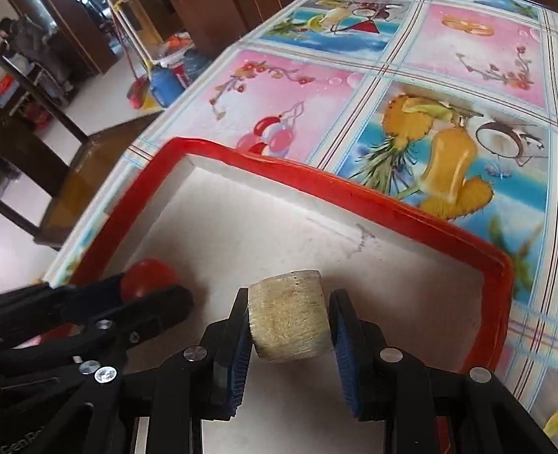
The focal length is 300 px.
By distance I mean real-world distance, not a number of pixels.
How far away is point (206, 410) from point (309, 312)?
0.047m

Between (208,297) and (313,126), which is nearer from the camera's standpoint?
(208,297)

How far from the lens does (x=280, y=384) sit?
4.68 inches

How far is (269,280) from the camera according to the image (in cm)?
10.7

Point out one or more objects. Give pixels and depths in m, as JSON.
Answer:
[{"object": "tomato", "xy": [146, 277], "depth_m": 0.134}]

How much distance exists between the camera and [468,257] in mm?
103

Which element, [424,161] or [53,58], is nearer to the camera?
[424,161]

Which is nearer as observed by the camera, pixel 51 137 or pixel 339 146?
pixel 339 146

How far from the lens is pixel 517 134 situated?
0.455ft

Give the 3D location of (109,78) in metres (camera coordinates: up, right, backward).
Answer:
(1.499, -1.754, -2.457)

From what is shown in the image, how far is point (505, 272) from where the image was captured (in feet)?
0.283

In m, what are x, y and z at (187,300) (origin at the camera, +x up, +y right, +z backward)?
(-0.034, -0.043, -0.134)

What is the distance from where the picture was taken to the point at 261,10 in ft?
3.367

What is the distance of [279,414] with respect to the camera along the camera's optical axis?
11.2 centimetres

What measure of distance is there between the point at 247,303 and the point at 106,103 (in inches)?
106.20

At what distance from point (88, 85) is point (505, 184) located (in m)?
3.742

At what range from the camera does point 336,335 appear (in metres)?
0.099

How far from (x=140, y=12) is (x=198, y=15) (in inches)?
23.22
